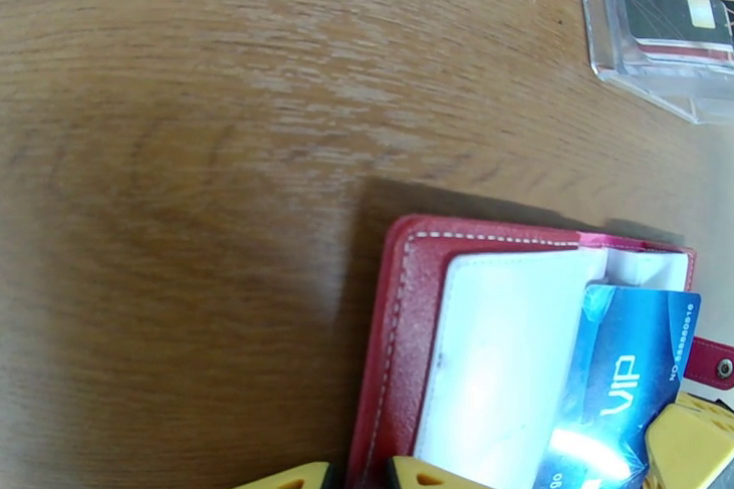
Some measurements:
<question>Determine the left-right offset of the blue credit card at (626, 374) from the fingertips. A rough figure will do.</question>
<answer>74 mm to the right to line up with the blue credit card at (626, 374).</answer>
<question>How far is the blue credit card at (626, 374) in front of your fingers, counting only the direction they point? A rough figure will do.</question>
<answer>Looks like 17 mm.</answer>
